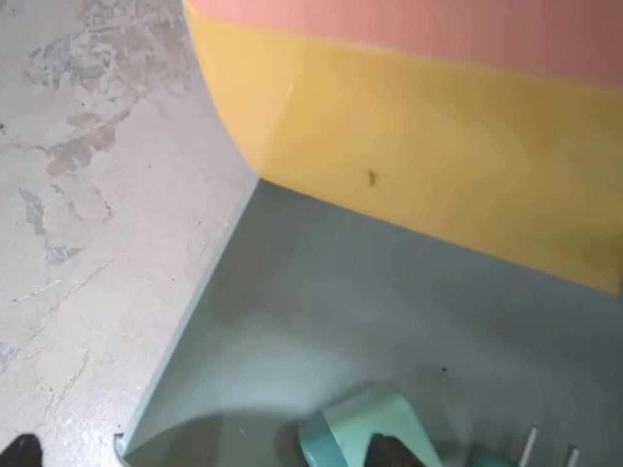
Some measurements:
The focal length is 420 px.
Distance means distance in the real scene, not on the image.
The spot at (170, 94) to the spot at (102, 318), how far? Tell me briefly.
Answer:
Around 0.153 metres, point to point.
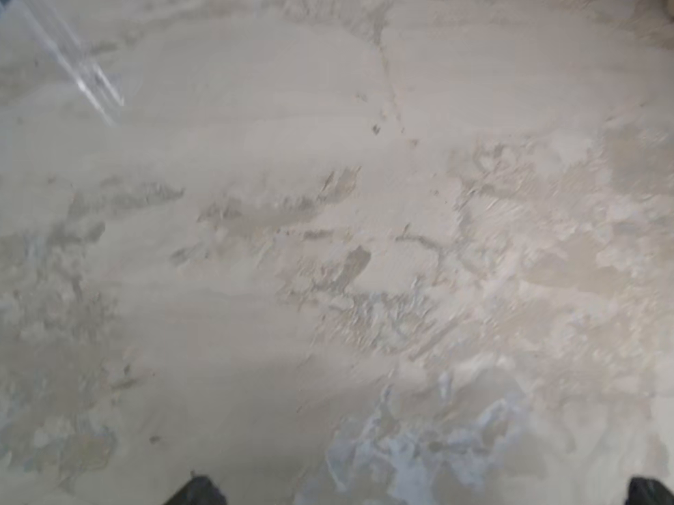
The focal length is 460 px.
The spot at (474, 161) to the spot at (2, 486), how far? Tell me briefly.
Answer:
Around 0.203 metres, point to point.
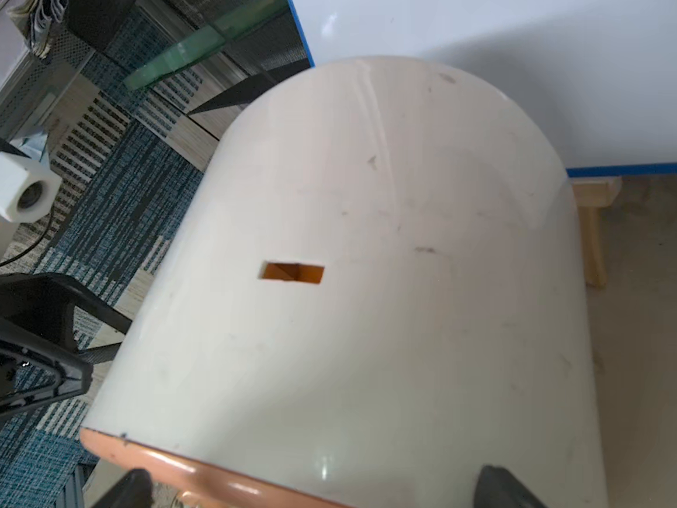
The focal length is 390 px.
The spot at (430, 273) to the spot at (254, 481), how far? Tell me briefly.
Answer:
Around 0.076 metres, point to point.
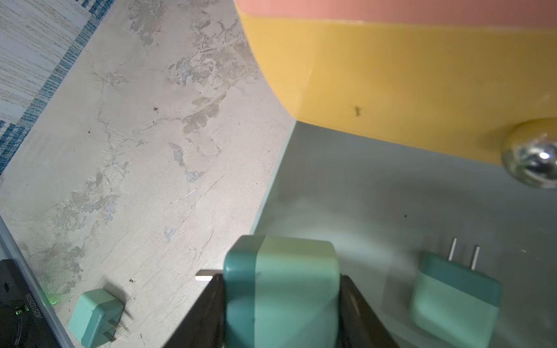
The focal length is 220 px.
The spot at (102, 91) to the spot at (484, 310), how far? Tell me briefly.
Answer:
Around 0.526 metres, point to point.
